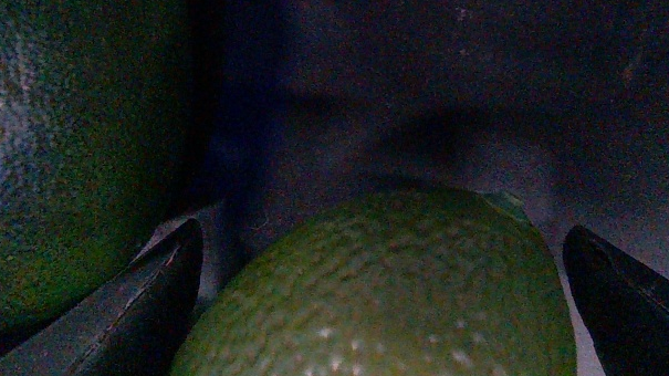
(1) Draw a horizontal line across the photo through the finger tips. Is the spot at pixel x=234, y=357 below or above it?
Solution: below
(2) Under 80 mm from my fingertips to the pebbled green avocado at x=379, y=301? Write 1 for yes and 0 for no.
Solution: 1
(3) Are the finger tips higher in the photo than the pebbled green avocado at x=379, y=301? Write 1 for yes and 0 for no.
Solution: 1
